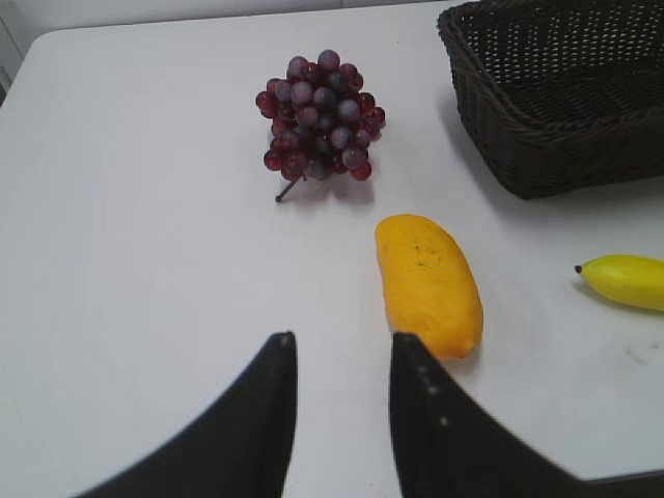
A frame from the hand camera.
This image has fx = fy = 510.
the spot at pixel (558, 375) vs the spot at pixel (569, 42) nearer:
The spot at pixel (558, 375)
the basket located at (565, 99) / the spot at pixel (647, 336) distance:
25 centimeters
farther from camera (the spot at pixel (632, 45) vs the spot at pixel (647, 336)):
The spot at pixel (632, 45)
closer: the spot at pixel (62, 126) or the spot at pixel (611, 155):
The spot at pixel (611, 155)
